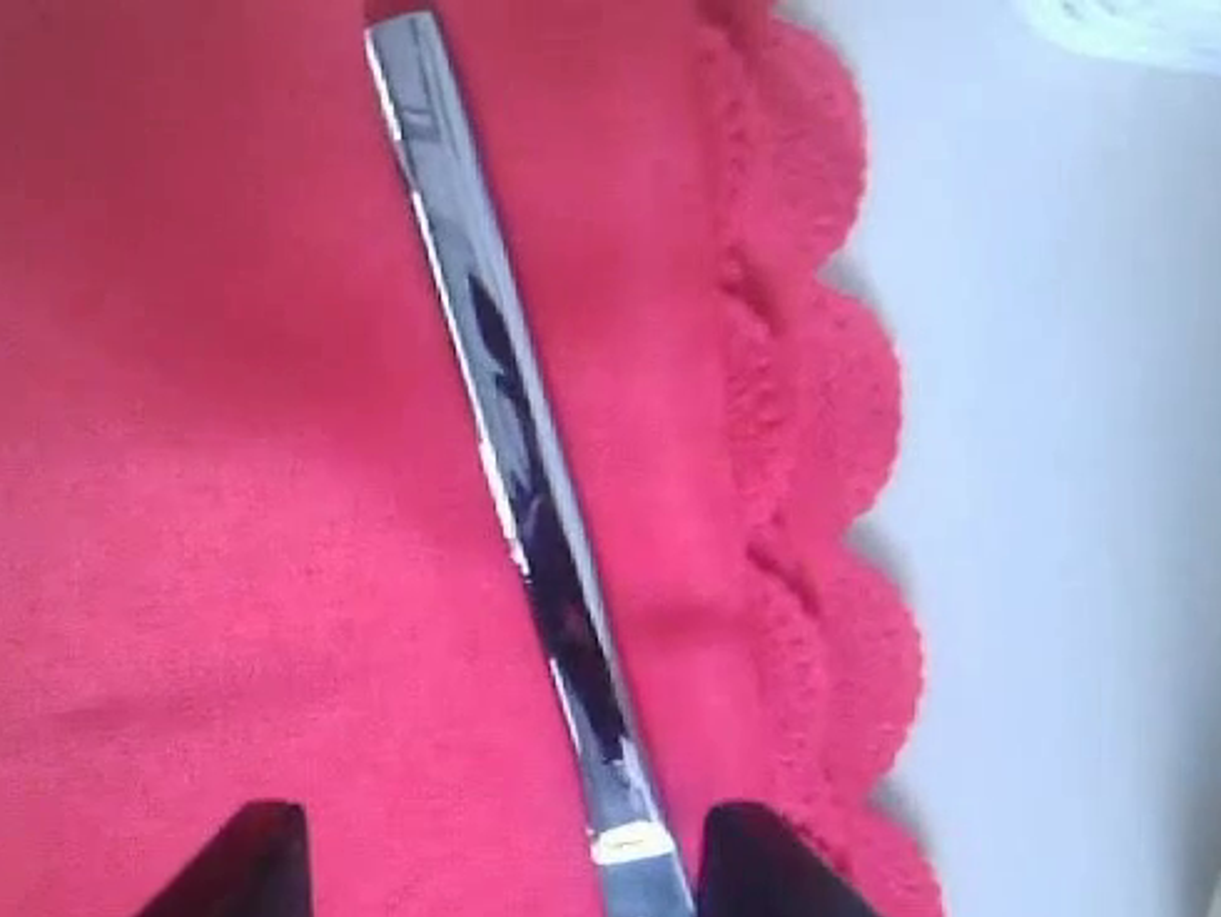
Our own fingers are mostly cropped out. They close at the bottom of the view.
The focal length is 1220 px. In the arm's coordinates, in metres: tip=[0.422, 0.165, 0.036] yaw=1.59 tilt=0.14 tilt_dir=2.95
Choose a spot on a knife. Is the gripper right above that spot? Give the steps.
Knife: pixel (539, 539)
Spot straight below the gripper: (493, 717)
Gap right in the picture ≈ 0.005 m
Gap up in the picture ≈ 0.025 m
Picture right, in the arm's axes = (cos(yaw), sin(yaw)) = (cos(1.59), sin(1.59)) = (-0.019, 1.000)
Picture up, in the arm's axes = (-sin(yaw), cos(yaw)) = (-1.000, -0.019)
Move = gap right × picture right + gap up × picture up = 0.005 × (-0.019, 1.000) + 0.025 × (-1.000, -0.019) = (-0.025, 0.005) m
Goal = tip + move = (0.422, 0.165) + (-0.025, 0.005) = (0.397, 0.170) m
Length of the move = √((-0.025)² + 0.005²) = 0.025 m
Lined up (within 0.02 m)? 0.025 ≥ 0.02, so no
